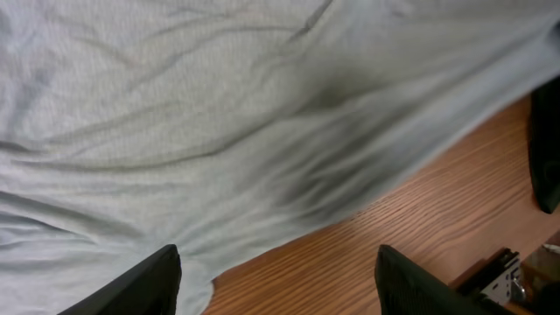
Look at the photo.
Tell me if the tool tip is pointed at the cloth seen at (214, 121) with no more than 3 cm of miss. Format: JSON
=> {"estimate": false}
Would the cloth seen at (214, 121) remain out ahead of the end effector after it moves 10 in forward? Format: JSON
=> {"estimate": false}
